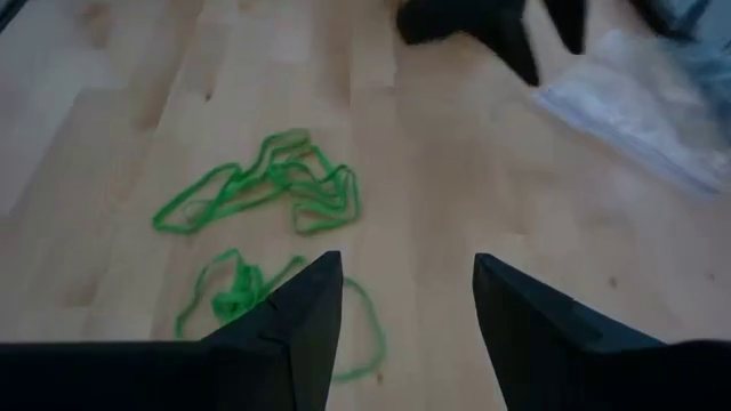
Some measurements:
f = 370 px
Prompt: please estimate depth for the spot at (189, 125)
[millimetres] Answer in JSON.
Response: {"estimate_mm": 328}

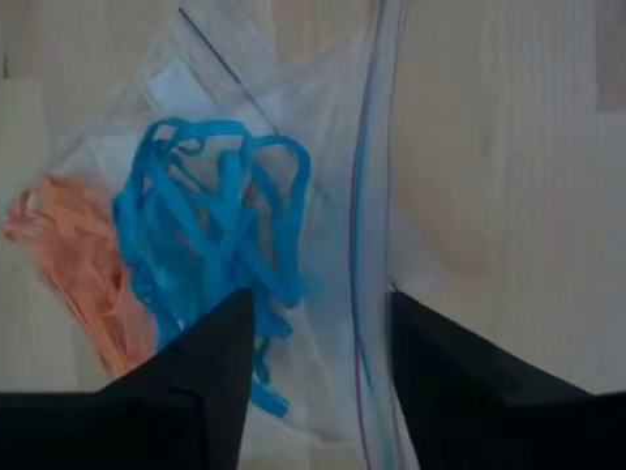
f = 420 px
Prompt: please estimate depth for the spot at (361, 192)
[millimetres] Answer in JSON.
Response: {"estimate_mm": 193}

